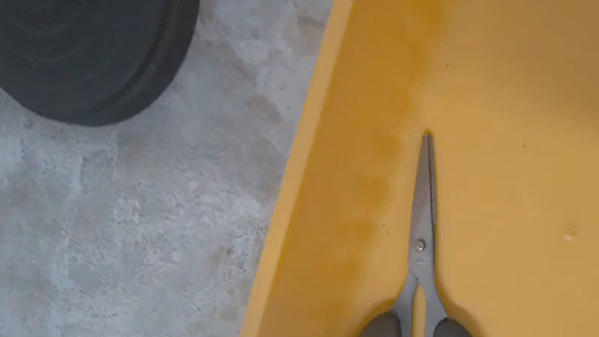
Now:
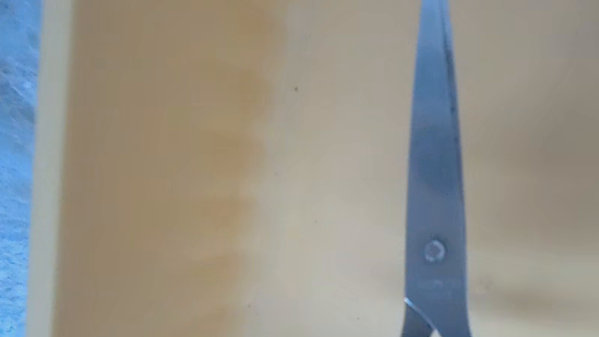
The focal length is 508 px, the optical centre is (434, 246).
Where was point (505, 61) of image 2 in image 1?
out of view
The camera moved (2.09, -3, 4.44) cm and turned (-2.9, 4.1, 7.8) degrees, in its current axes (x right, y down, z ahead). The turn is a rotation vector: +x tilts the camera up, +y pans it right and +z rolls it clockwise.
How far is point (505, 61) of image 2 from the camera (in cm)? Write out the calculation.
In image 1: out of view, so can't triangulate
Depth by eye ≈ 13.7 cm
